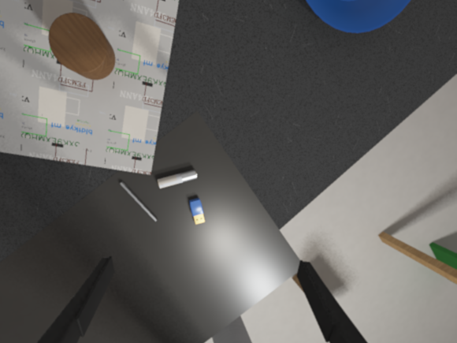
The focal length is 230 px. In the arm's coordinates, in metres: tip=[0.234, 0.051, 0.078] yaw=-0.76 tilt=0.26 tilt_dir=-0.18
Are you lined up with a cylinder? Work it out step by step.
Cylinder: at (81, 46)
Spot straight below the gripper: (177, 183)
Gap right in the picture ≈ -0.075 m
Gap up in the picture ≈ 0.124 m
Picture right, in the arm's axes = (cos(yaw), sin(yaw)) = (cos(-0.76), sin(-0.76)) = (0.725, -0.689)
Picture up, in the arm's axes = (-sin(yaw), cos(yaw)) = (0.689, 0.725)
Move = gap right · picture right + gap up · picture up = -0.075 · (0.725, -0.689) + 0.124 · (0.689, 0.725) = (0.031, 0.142) m
Goal = tip + move = (0.234, 0.051) + (0.031, 0.142) = (0.265, 0.193) m
Distance to move = √(0.031² + 0.142²) = 0.145 m
Lined up (within 0.02 m)? 0.145 ≥ 0.02, so no
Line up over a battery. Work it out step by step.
Battery: at (176, 178)
Spot straight below the gripper: (177, 183)
Gap right in the picture ≈ -0.001 m
Gap up in the picture ≈ 0.006 m
Picture right, in the arm's axes = (cos(yaw), sin(yaw)) = (cos(-0.76), sin(-0.76)) = (0.725, -0.689)
Picture up, in the arm's axes = (-sin(yaw), cos(yaw)) = (0.689, 0.725)
Move = gap right · picture right + gap up · picture up = -0.001 · (0.725, -0.689) + 0.006 · (0.689, 0.725) = (0.003, 0.005) m
Goal = tip + move = (0.234, 0.051) + (0.003, 0.005) = (0.237, 0.056) m
Distance to move = √(0.003² + 0.005²) = 0.006 m
Lined up to begin with (within 0.02 m)? 0.006 < 0.02, so yes
